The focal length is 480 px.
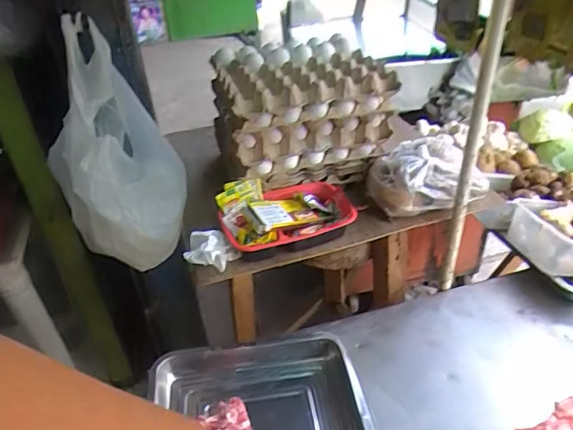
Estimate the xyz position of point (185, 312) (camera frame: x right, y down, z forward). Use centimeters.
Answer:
(-26.1, 25.1, 122.4)

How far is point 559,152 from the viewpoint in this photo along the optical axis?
113.5cm

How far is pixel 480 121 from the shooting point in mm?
710

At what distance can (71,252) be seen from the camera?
1154 millimetres

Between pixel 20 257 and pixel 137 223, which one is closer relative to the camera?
pixel 137 223

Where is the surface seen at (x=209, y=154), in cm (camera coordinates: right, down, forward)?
(-18.6, -14.7, 115.1)

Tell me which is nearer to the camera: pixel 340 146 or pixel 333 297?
pixel 340 146

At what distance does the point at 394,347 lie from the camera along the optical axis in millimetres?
788

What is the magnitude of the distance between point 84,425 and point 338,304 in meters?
1.328

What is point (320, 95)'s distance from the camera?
31.36 inches

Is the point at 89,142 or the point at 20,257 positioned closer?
the point at 89,142

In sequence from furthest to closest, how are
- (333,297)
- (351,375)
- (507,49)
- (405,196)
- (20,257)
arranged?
1. (333,297)
2. (507,49)
3. (20,257)
4. (405,196)
5. (351,375)

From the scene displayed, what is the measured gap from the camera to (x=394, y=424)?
673 mm

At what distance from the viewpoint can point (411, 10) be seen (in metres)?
2.180

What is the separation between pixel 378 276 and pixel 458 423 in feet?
1.107

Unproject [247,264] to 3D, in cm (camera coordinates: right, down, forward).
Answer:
(-6.3, 7.9, 76.7)

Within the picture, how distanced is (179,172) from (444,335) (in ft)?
1.765

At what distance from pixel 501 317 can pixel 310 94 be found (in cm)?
51.2

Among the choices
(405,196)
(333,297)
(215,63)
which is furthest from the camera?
(333,297)

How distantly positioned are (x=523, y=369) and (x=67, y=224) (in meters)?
0.968

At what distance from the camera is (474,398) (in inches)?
27.94

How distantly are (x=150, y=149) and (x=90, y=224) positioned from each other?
179 mm

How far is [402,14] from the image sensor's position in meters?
2.195
